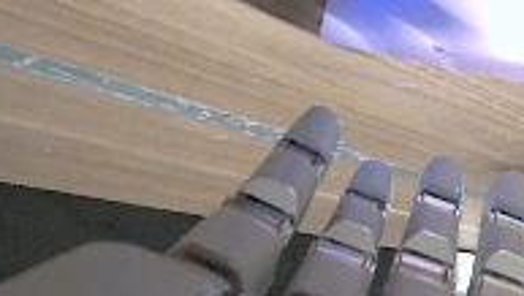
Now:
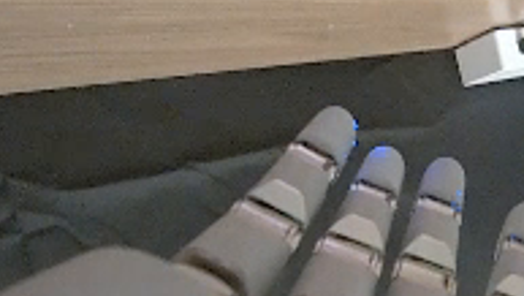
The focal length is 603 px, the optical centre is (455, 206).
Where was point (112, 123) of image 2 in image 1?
[61, 230]
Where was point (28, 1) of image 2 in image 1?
[13, 127]
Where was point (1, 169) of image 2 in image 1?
out of view
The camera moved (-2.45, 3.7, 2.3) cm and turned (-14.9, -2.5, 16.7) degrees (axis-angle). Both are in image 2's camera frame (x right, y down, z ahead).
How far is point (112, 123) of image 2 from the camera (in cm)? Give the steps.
Match in image 1: (61, 230)
Lens distortion: small, but non-square pixels can throw off triangulation
Depth ≈ 44.9 cm
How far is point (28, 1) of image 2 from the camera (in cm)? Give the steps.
Match in image 1: (13, 127)
Lens distortion: small, but non-square pixels can throw off triangulation
Depth ≈ 27.8 cm
